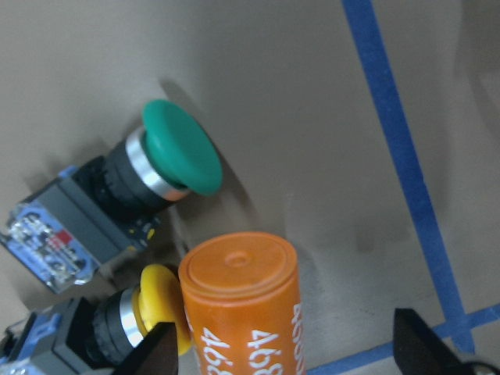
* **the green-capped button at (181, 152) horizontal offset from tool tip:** 3.6cm left.
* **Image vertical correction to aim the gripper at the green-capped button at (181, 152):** Up.
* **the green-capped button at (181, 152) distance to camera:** 12.1cm.
